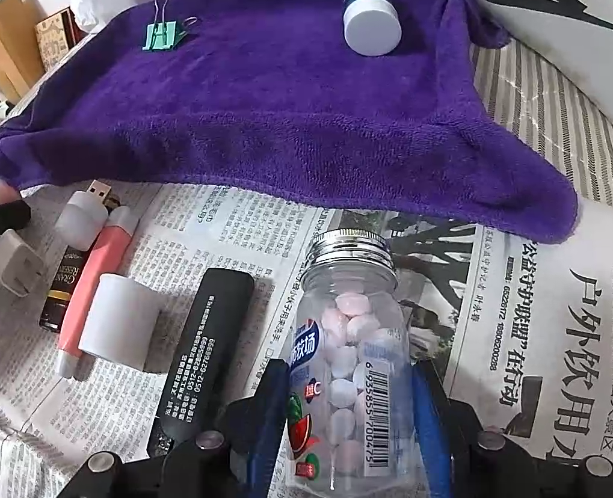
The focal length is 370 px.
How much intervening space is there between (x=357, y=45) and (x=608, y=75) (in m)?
0.16

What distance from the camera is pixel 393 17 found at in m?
0.19

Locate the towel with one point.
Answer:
(271, 108)

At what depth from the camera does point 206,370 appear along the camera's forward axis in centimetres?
12.2

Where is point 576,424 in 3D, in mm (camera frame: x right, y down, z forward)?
(95, 62, 94)

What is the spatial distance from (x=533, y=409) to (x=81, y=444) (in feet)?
0.59

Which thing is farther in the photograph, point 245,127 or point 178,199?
point 178,199

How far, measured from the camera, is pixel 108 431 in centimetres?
12.3

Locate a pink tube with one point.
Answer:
[94,282]

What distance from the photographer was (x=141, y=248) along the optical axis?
17.0 centimetres

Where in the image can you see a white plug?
(17, 267)

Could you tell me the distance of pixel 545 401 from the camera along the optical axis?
10.2 centimetres

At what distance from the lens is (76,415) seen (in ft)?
0.42

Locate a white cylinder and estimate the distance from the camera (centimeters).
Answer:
(121, 322), 12.4 centimeters

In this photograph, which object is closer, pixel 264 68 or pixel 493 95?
pixel 493 95

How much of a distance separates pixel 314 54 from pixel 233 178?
12.0cm

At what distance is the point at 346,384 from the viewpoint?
0.285 ft

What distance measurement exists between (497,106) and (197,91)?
0.19 m

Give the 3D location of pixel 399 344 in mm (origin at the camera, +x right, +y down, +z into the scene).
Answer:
(26, 27, 99)

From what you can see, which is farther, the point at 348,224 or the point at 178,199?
the point at 178,199

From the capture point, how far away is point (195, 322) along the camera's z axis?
0.431 ft

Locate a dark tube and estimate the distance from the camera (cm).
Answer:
(62, 292), 15.5 cm

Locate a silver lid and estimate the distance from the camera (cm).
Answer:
(349, 247), 11.4 cm
